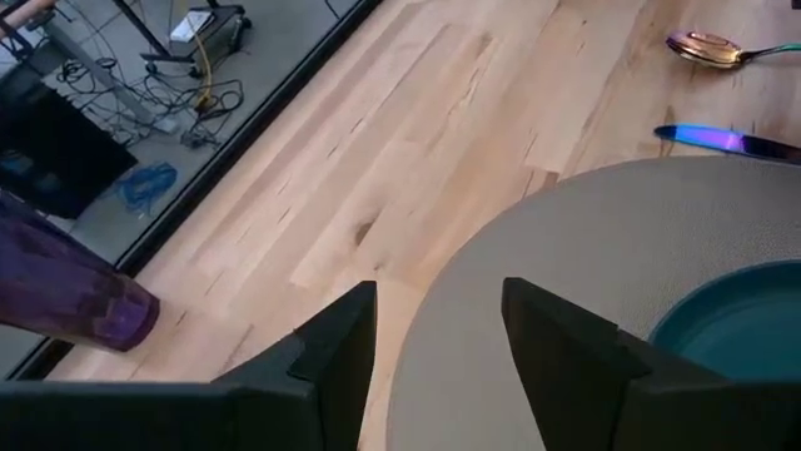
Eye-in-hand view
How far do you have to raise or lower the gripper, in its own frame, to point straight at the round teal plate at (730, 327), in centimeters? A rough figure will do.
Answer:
Down 7 cm
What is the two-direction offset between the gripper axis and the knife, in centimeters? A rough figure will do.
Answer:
Right 23 cm, up 1 cm
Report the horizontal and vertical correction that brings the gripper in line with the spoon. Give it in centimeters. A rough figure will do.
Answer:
Right 25 cm, up 8 cm
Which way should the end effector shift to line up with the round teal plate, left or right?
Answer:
Right
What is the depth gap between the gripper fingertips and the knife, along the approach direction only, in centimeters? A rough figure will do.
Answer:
21 cm
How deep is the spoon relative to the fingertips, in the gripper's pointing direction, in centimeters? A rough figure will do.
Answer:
28 cm
